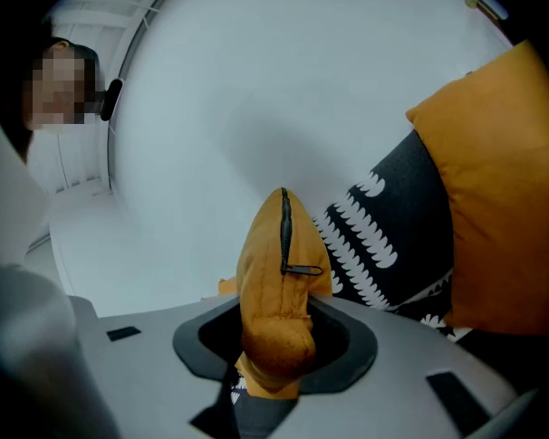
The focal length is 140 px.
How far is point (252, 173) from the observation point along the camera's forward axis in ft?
1.275

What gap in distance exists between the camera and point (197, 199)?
52.8cm

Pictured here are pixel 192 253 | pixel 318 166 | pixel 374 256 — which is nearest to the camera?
pixel 374 256

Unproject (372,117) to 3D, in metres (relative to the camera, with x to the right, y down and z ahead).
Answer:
(0.212, -0.226, 0.222)

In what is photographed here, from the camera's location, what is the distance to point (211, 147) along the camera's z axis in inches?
16.46

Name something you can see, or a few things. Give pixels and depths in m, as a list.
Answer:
- cushion (277,264): 0.089 m

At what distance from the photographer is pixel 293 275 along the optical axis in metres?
0.087

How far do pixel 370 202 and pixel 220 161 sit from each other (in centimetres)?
43.6

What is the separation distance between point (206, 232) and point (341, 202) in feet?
1.775

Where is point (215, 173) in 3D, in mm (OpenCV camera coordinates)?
(-205, -161, 445)

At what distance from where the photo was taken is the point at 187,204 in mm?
565

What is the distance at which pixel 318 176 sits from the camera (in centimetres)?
31.8

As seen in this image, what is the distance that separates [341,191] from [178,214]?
0.727 m

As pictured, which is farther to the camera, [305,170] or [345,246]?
[305,170]

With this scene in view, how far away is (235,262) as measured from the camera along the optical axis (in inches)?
21.69

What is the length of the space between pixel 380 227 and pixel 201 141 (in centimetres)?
58.5

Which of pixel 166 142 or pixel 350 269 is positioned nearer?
pixel 350 269

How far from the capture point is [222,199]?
468 mm
